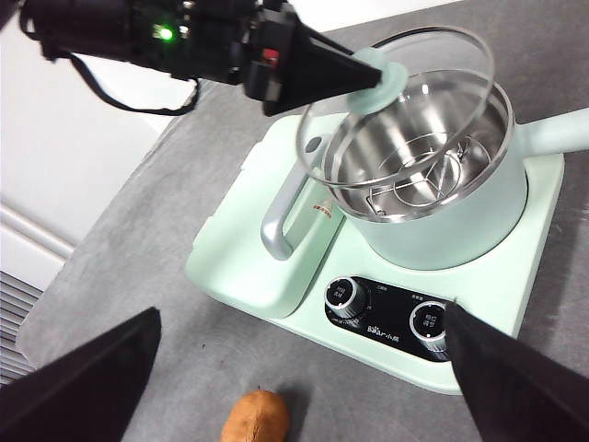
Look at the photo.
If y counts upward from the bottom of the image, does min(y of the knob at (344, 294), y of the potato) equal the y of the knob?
no
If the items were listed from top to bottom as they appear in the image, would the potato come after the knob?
yes
